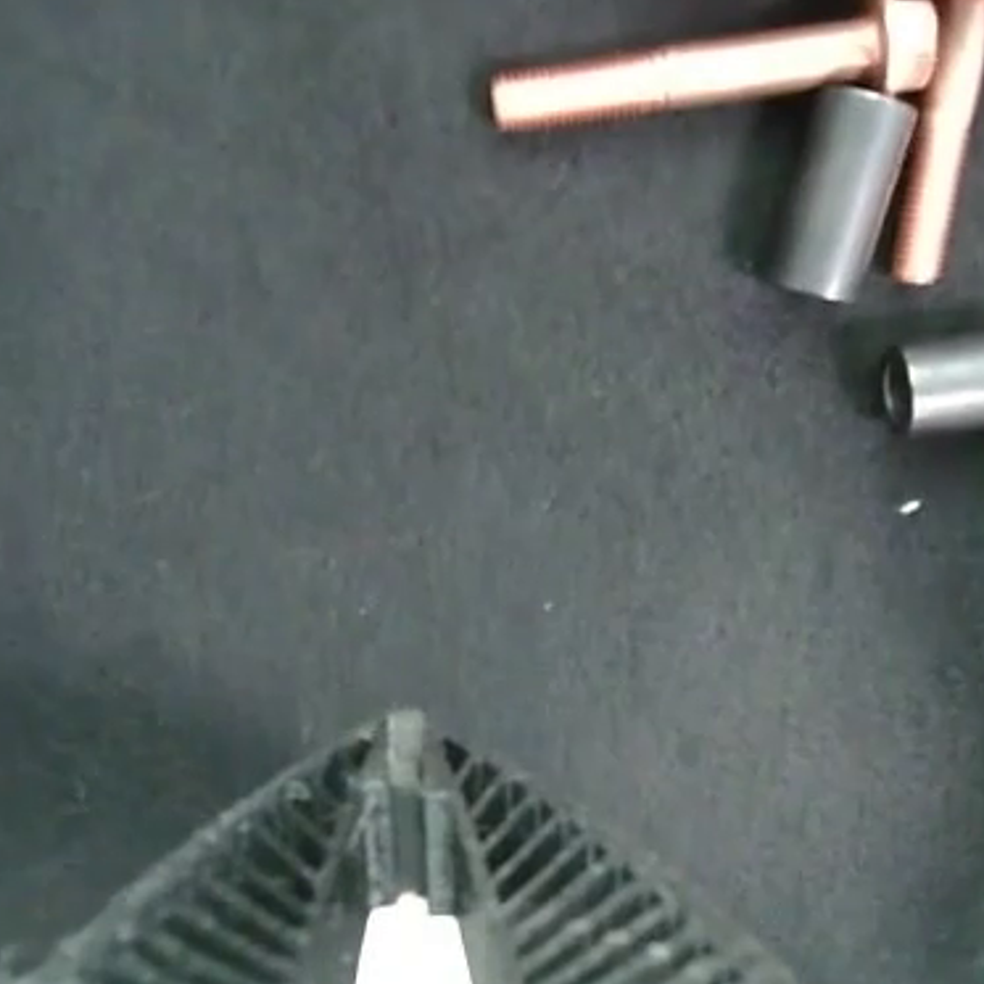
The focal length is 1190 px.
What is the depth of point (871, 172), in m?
0.212
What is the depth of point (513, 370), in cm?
22.7
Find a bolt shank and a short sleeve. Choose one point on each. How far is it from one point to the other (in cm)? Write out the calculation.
Bolt shank: at (943, 133), depth: about 21.4 cm
Short sleeve: at (845, 191), depth: about 21.3 cm
Gap across the image: about 2.0 cm
Depth gap = 21.4 - 21.3 = 0.1 cm
Distance = sqrt(gap across the image^2 + depth gap^2) = sqrt(2.0^2 + 0.1^2) = 2.0 cm
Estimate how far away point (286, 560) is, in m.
0.235
